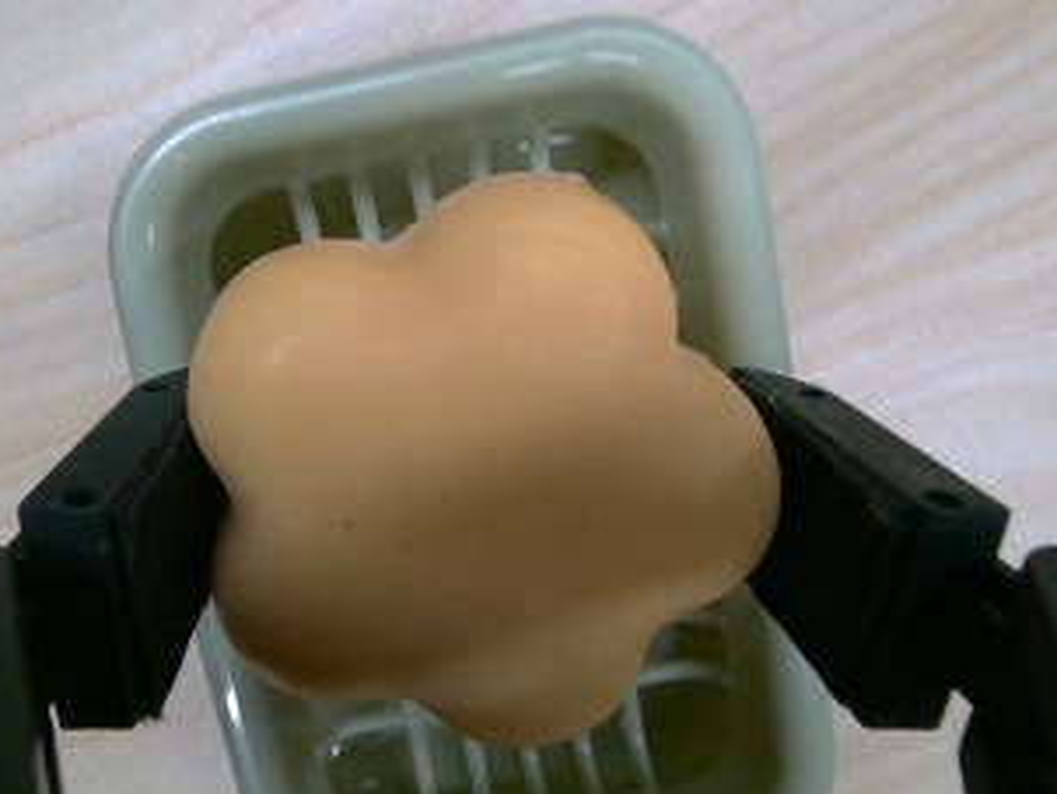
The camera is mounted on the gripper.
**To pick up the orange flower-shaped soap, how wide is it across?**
5.9 cm

